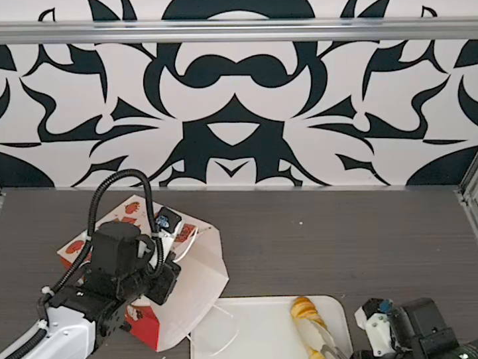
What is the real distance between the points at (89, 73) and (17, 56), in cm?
14.1
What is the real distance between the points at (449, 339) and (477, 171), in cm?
71.4
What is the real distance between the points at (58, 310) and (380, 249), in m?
0.763
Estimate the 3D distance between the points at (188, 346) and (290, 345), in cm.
19.4
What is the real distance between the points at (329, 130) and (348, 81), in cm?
13.8
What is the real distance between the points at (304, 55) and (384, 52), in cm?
15.7
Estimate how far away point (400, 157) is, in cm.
121.0
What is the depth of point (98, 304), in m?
0.625
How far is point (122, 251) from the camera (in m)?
0.669
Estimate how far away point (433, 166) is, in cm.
121.0
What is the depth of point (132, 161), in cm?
121.5
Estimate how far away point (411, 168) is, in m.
1.227
